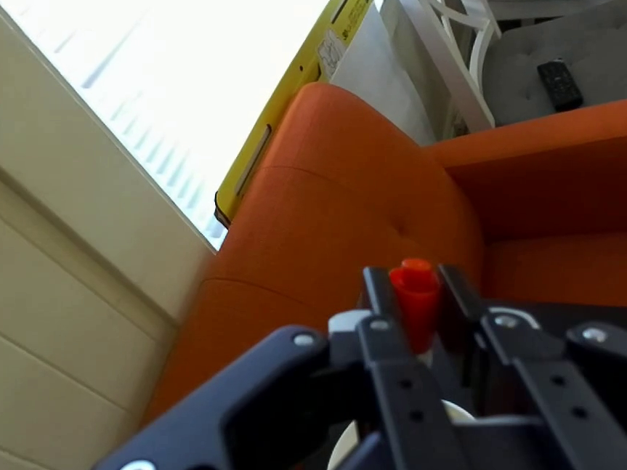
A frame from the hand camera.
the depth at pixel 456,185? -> It's about 90 centimeters away.
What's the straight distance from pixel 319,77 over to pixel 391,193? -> Approximately 27 centimeters.
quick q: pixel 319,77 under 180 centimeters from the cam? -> Yes
